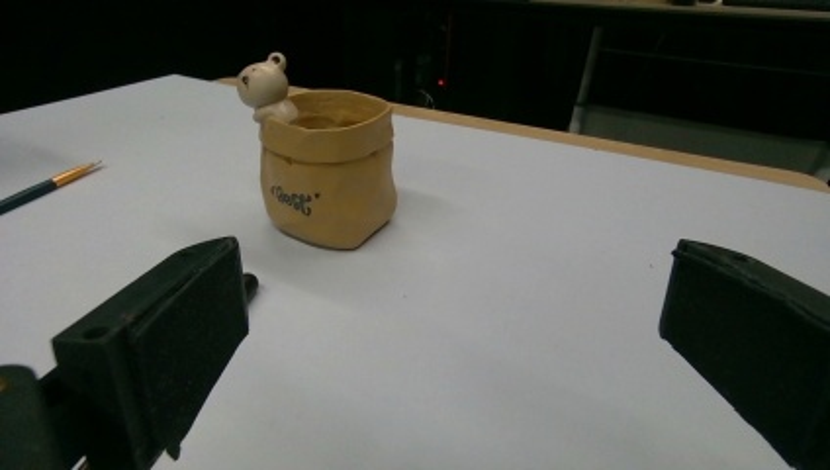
(1) Would you mind estimating how wide the tan pot at (327,171) is? Round it.
Solution: Approx. 8 centimetres.
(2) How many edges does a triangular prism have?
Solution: Nine edges
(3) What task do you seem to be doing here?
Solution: I seem to be reaching with an open gripper toward the items on the table, perhaps to pick one up.
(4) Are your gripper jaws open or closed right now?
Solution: My gripper jaws are wide open.
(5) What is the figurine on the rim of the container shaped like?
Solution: A small bear
